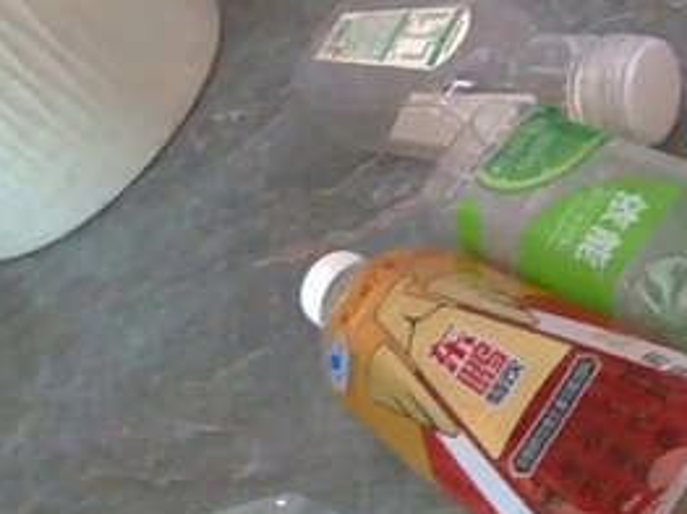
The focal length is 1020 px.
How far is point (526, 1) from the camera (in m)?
0.48
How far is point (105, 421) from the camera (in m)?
0.46
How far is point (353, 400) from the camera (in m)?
0.32
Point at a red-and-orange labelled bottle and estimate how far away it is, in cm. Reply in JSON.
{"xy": [594, 444], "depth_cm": 25.0}
